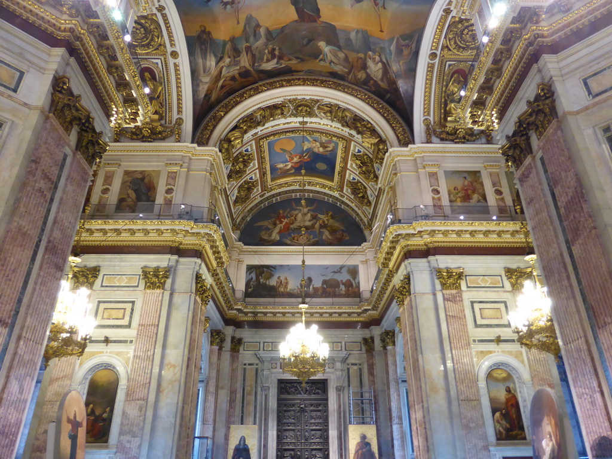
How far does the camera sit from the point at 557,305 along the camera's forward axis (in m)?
6.35

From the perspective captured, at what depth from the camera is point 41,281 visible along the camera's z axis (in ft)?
20.2

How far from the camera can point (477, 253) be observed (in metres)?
12.9

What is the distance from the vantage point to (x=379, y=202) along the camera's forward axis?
17656 millimetres

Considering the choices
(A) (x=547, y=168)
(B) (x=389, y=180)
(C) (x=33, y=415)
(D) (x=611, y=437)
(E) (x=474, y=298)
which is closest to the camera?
(D) (x=611, y=437)

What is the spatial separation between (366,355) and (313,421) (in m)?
3.09

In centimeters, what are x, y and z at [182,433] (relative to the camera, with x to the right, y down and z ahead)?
(-290, 478, 1145)

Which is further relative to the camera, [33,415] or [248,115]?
[248,115]

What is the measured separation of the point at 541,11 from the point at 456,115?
7853 millimetres

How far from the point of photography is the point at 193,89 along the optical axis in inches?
575

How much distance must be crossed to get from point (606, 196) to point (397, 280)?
8.30 meters

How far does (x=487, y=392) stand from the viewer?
11.5 meters

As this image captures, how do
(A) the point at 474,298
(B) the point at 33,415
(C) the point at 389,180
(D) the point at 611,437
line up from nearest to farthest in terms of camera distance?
(D) the point at 611,437 < (B) the point at 33,415 < (A) the point at 474,298 < (C) the point at 389,180

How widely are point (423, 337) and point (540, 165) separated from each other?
606 cm

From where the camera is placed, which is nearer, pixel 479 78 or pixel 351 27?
pixel 479 78

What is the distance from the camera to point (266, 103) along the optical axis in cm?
1595

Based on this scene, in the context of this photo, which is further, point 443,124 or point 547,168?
point 443,124

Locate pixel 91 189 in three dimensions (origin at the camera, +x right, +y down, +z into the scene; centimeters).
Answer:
(-615, -116, 1399)

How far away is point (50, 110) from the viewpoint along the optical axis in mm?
6504

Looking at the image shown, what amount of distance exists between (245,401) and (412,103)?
11770 millimetres

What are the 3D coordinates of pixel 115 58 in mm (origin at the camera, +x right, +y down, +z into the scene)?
(-2906, -2597, 7418)

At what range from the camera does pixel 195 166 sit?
566 inches

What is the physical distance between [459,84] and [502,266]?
5553 mm
